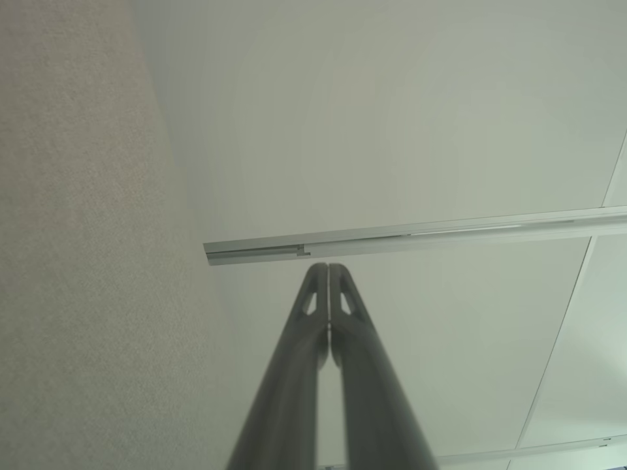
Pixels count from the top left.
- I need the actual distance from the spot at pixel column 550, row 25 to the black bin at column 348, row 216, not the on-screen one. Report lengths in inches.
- I can't answer that: there isn't a black bin in the photo.
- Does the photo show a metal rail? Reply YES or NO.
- YES
